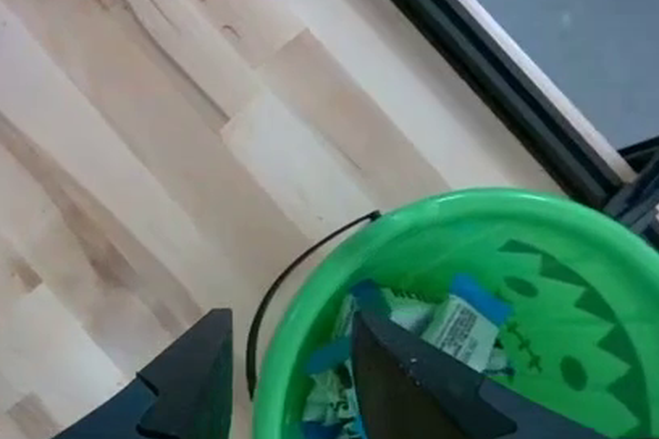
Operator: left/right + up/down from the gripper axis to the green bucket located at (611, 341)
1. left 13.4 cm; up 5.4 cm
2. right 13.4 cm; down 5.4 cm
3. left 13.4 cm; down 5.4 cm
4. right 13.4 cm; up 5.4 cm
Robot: 2
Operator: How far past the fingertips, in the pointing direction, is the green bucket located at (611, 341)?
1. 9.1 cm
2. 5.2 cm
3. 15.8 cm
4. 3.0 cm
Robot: 1
